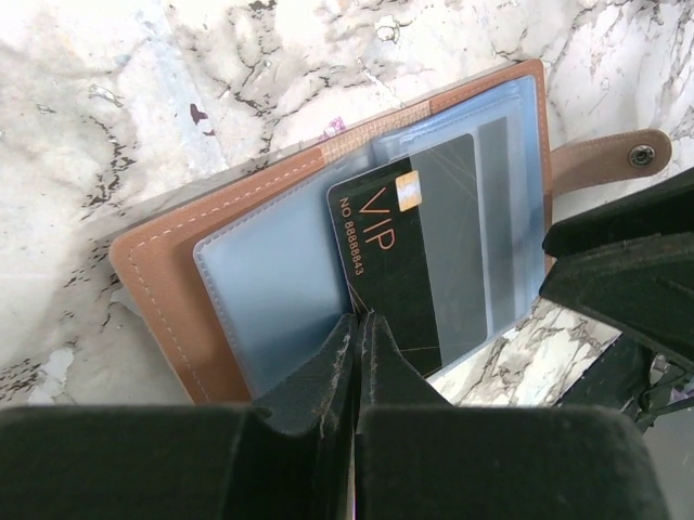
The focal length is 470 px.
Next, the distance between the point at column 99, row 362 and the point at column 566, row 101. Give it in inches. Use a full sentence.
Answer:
Measured in 3D, the distance from the point at column 99, row 362 to the point at column 566, row 101 is 7.7 in.
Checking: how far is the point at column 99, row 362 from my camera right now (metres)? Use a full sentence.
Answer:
The range from the camera to the point at column 99, row 362 is 0.116 m.
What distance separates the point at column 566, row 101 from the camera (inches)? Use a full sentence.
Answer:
Seen from the camera, the point at column 566, row 101 lies at a depth of 7.6 in.
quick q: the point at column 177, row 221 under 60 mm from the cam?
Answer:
No.
